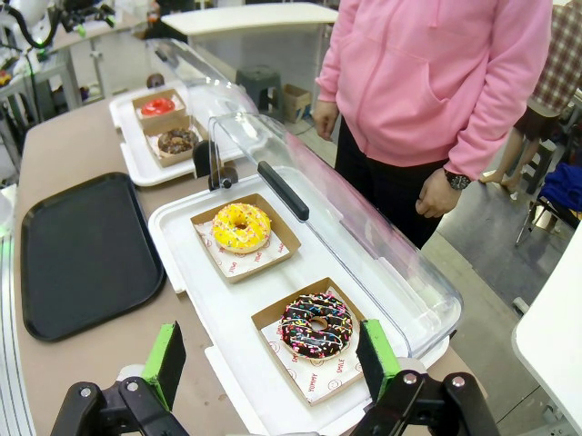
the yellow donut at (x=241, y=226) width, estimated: 9 cm
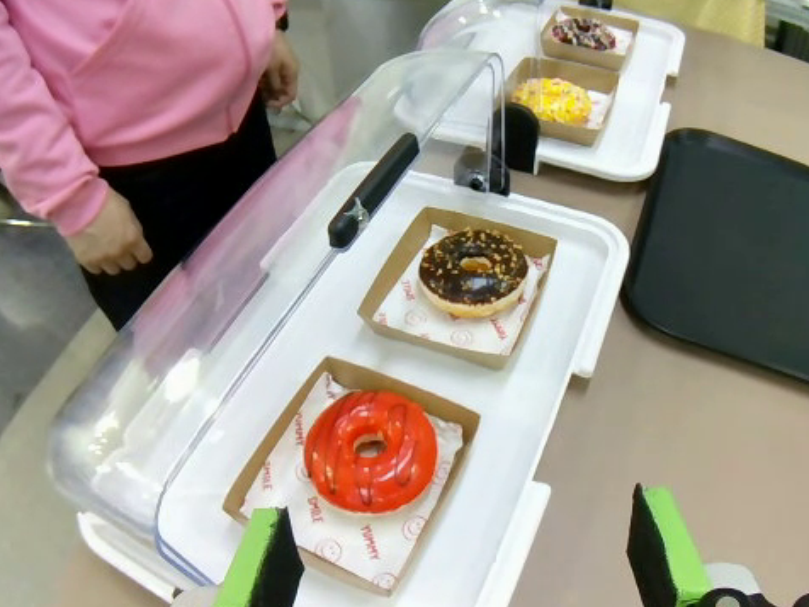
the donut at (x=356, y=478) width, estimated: 9 cm
